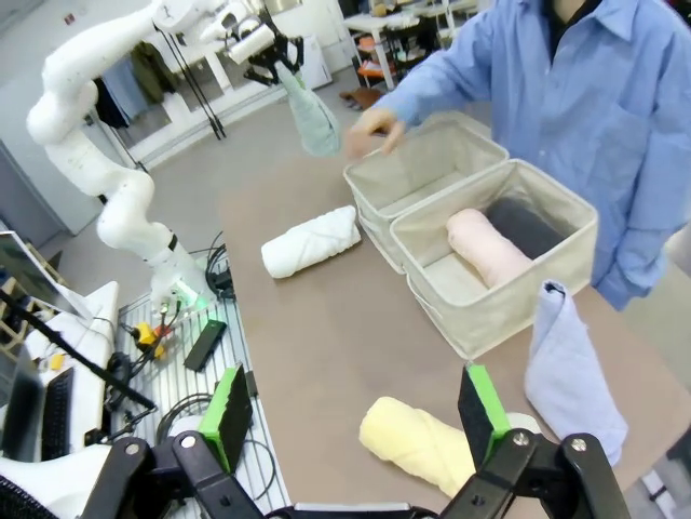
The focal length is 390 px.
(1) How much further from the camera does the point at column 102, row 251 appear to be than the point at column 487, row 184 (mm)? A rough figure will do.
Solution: 2523 mm
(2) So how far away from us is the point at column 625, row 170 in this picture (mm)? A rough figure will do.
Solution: 477 mm
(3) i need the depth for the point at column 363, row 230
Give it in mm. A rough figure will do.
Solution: 862 mm
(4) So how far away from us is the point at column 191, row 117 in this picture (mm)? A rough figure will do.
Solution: 3935 mm
